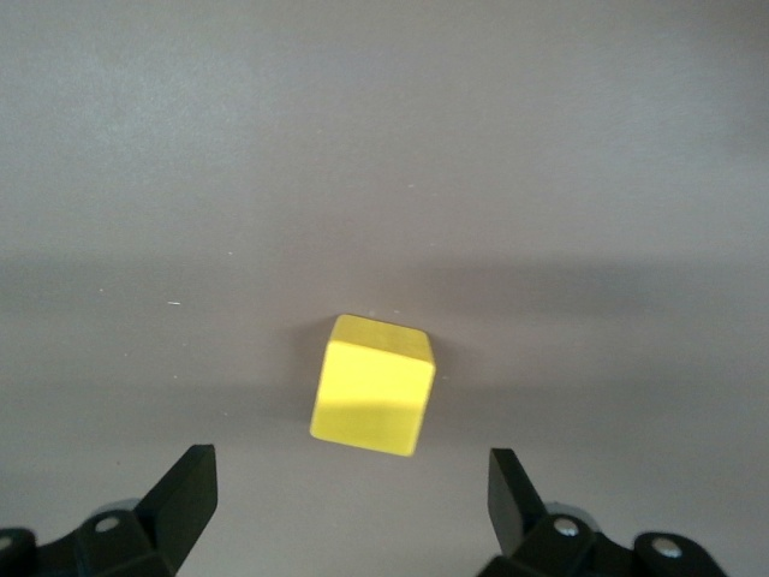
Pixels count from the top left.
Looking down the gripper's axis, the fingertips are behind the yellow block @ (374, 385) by 5 centimetres.
